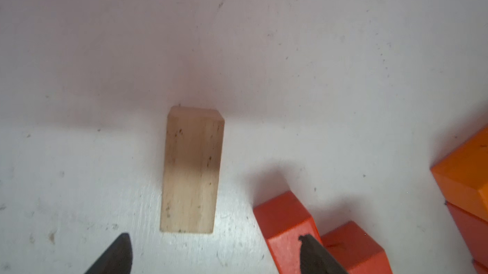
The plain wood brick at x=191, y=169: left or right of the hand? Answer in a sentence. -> Horizontally, the plain wood brick at x=191, y=169 is offset from the gripper to the left.
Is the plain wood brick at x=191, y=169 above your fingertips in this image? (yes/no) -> Yes.
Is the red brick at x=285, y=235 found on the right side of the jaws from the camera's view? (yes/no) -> Yes.
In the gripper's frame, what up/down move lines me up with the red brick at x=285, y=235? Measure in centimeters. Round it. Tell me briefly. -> Shift 3 centimeters down.
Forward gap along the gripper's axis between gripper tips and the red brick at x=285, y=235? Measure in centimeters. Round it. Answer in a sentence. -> Along where the gripper points, the separation between its tips and the red brick at x=285, y=235 is 3 centimeters.
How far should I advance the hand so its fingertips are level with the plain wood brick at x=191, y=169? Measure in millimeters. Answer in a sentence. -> For the fingertips to be even with the plain wood brick at x=191, y=169, the arm must advance 35 millimeters.
